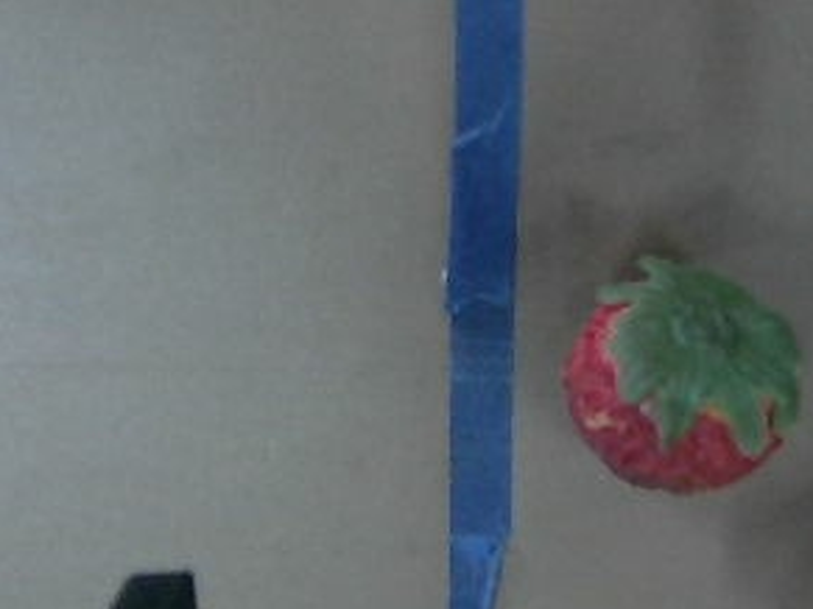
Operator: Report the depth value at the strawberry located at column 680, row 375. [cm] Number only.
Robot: 17.5
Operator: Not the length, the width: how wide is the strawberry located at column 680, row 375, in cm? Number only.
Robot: 3.0
